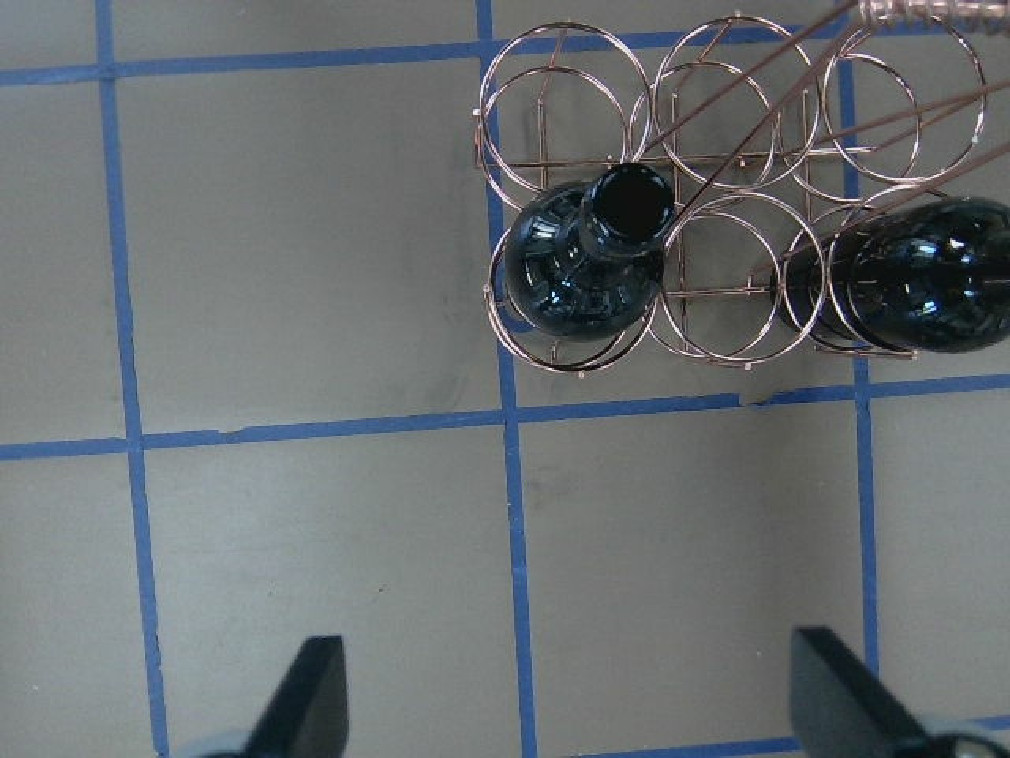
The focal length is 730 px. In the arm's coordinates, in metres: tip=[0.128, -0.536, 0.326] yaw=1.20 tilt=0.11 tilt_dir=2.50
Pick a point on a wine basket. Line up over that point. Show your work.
Wine basket: pixel (673, 160)
Where the gripper would land: (514, 475)
Offset right in the picture ~ 0.098 m
Offset up in the picture ~ 0.194 m
Picture right, in the arm's axes = (cos(yaw), sin(yaw)) = (cos(1.20), sin(1.20)) = (0.362, 0.932)
Picture up, in the arm's axes = (-sin(yaw), cos(yaw)) = (-0.932, 0.362)
Move = offset right * picture right + offset up * picture up = 0.098 * (0.362, 0.932) + 0.194 * (-0.932, 0.362) = (-0.145, 0.162) m
Target = tip + move = (0.128, -0.536) + (-0.145, 0.162) = (-0.017, -0.374) m
Distance to move = sqrt((-0.145)**2 + 0.162**2) = 0.217 m
Lined up before the move (within 0.02 m)? 0.217 >= 0.02, so no
